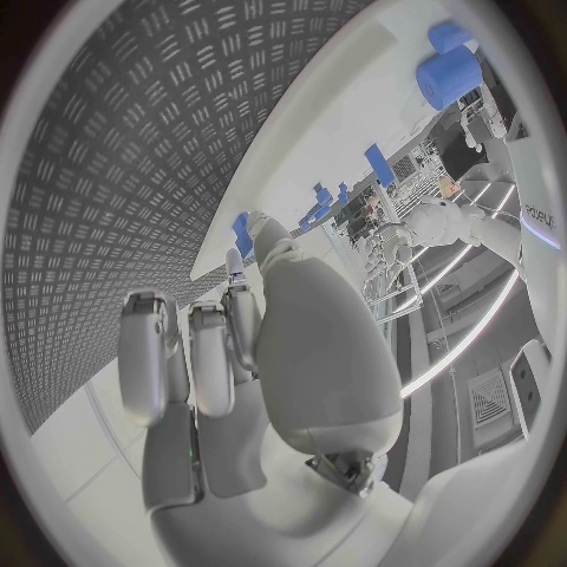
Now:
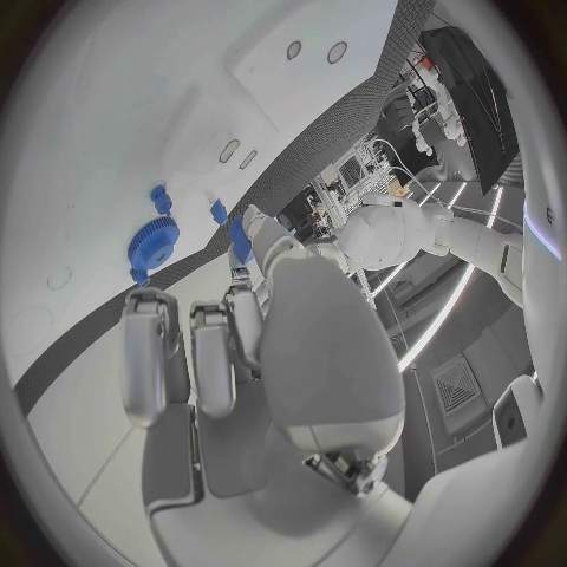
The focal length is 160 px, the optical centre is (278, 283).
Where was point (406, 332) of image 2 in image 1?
[449, 337]
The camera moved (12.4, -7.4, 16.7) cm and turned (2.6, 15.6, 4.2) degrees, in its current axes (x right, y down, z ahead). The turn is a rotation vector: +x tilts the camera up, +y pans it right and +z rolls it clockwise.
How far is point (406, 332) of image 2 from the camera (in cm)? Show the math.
In image 1: (449, 337)
Lens distortion: too large to triangulate
Depth ≈ 248.1 cm
